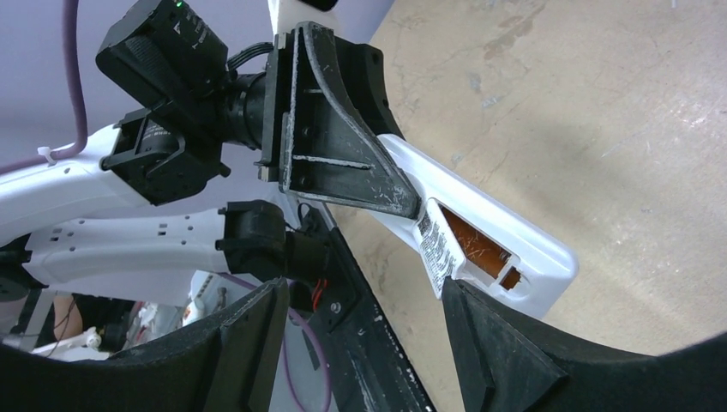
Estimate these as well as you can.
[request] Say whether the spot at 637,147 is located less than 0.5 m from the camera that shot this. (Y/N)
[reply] Y.
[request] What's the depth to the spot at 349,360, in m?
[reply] Close to 0.431 m.
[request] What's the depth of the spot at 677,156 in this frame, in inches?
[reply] 10.0 in, roughly.
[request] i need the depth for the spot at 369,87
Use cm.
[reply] It's roughly 24.3 cm from the lens.
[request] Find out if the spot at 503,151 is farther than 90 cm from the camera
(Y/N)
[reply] N.
